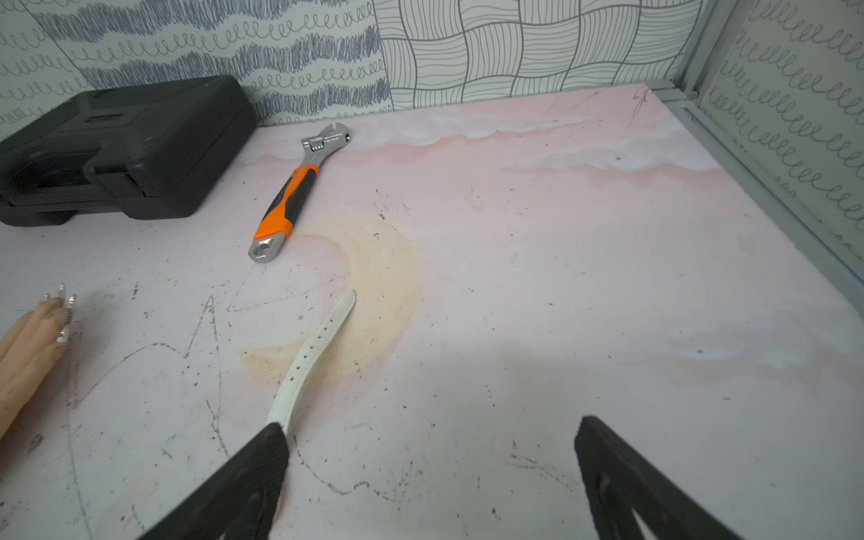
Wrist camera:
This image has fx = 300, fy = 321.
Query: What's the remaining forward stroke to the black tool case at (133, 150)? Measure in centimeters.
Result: Something like 23.0 cm.
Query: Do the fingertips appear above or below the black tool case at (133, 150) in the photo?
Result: The fingertips appear below the black tool case at (133, 150) in the photo.
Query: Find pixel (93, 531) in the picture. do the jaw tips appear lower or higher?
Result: In the picture, the jaw tips appear higher than pixel (93, 531).
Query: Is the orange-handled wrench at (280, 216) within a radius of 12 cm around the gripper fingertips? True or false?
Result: False.
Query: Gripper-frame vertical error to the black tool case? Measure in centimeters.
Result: Looks like 5.1 cm up.
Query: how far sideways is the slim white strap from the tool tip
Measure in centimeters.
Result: Roughly 7.3 cm left.
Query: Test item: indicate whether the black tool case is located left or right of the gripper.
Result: Looks like left.
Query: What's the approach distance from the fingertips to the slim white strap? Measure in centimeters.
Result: Still 9.6 cm.
